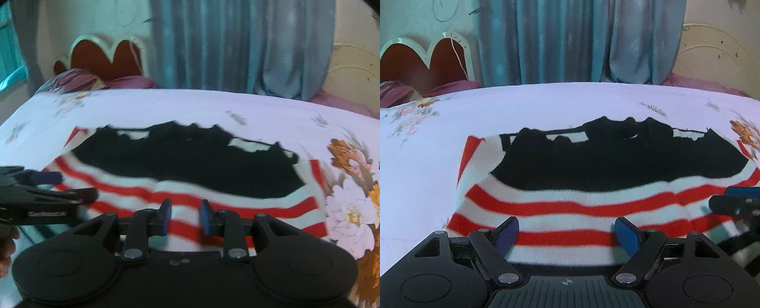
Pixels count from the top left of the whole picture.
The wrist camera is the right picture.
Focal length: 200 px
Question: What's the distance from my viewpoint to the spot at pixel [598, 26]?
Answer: That's 46.1 inches.

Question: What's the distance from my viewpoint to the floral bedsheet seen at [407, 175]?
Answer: That's 8.6 inches.

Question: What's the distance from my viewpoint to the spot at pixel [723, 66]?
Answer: That's 54.8 inches.

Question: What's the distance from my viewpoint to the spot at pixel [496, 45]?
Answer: That's 47.4 inches.

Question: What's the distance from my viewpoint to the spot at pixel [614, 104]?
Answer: That's 14.8 inches.

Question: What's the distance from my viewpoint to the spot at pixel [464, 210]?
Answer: That's 6.2 inches.

